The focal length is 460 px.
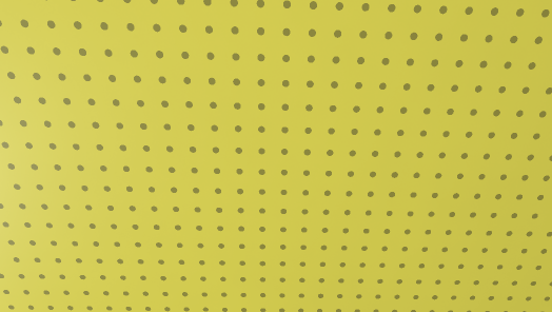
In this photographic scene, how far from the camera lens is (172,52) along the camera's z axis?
0.20 metres

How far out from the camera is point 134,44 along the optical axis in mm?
204

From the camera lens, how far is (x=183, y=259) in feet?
0.81

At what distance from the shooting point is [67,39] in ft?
0.67

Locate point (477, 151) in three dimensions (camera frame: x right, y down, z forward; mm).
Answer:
(97, -2, 216)

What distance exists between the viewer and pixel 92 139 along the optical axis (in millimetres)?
221

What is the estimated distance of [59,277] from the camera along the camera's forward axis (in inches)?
9.93

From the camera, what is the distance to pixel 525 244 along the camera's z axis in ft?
0.77

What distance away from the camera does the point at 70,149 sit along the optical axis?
22.3 cm

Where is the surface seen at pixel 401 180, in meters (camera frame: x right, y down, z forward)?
(0.062, 0.012, 0.224)

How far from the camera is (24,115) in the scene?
21.8cm
